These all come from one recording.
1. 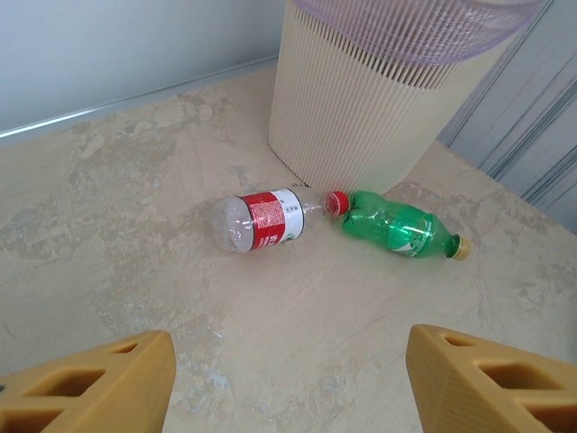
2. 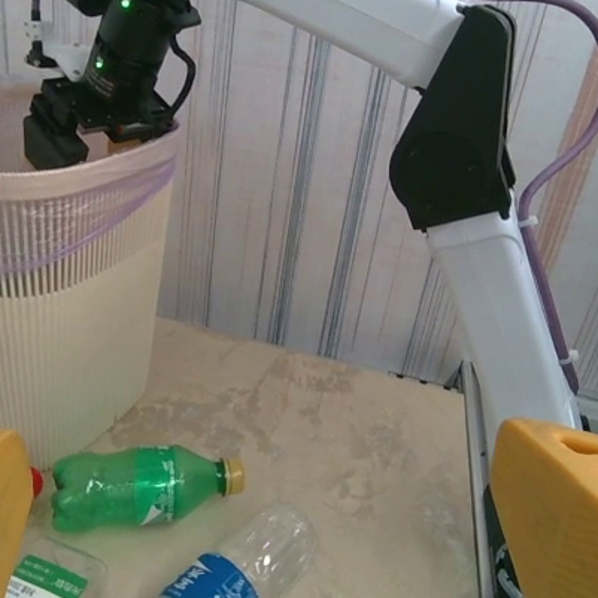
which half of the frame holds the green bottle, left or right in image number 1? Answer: right
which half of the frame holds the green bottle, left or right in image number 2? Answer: left
